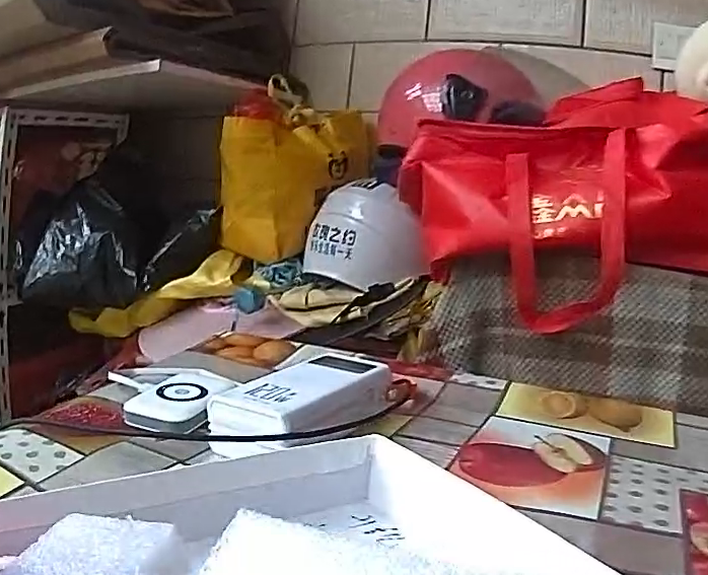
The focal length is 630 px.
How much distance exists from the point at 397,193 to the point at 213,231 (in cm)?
30.4

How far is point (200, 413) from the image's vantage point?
445 millimetres

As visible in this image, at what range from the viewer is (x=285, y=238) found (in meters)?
0.950

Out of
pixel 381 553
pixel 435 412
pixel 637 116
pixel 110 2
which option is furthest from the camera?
pixel 110 2

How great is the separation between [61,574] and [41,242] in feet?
3.137

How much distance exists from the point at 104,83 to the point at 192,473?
74.2 centimetres

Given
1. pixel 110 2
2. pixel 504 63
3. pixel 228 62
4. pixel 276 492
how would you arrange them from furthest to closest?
pixel 228 62 → pixel 504 63 → pixel 110 2 → pixel 276 492

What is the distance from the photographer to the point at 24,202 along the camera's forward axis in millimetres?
1013

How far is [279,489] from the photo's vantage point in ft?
1.036

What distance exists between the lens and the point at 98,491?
267 mm

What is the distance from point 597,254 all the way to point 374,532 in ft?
1.449

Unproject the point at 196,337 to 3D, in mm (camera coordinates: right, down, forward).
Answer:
(-237, 69, 919)

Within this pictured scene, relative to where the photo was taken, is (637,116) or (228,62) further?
(228,62)

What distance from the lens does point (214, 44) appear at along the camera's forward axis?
0.968 m

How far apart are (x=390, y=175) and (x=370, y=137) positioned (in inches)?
9.39

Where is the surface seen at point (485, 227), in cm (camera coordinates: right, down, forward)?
(14.4, -6.9, 68.5)

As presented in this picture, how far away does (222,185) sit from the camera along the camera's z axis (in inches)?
37.96

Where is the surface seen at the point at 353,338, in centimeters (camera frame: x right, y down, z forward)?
(-0.1, 6.8, 84.3)

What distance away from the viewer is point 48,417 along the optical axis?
438 mm

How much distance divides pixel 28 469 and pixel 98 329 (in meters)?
0.791

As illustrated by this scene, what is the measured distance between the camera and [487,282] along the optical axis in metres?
0.717

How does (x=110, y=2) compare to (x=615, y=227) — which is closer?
(x=615, y=227)
